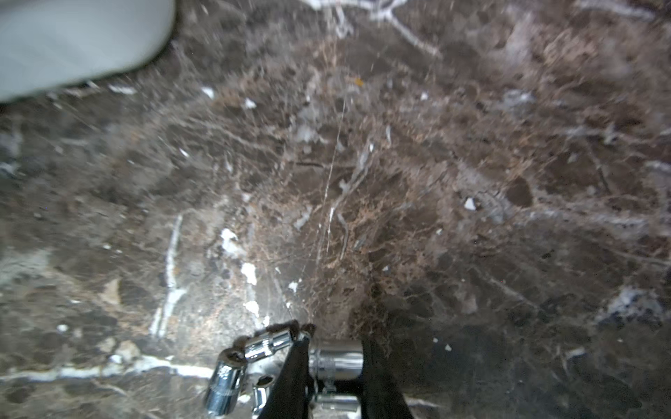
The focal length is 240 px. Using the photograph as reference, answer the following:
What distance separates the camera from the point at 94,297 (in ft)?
0.482

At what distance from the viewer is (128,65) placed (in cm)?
14.8

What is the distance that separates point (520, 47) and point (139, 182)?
0.838 feet

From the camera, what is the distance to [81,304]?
147 millimetres

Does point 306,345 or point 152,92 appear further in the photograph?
point 152,92

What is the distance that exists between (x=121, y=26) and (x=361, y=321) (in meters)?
0.201

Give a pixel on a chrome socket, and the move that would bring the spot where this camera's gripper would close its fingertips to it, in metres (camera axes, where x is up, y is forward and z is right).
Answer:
(336, 359), offset (-0.002, -0.004, 0.001)

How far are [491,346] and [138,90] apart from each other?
0.872ft

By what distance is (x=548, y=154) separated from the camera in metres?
0.143

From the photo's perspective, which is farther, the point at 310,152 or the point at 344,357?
the point at 310,152

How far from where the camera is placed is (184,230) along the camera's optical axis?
0.148 meters

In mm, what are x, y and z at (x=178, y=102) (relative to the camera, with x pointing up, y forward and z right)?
(68, 155, -101)

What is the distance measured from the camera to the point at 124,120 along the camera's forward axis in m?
0.156

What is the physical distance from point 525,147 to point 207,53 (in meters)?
0.211

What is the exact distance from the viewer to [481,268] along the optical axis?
5.47 inches

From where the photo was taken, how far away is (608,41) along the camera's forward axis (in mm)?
147

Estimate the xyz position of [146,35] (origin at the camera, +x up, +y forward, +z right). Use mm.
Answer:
(99, 140, -110)

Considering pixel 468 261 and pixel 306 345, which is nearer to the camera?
pixel 306 345
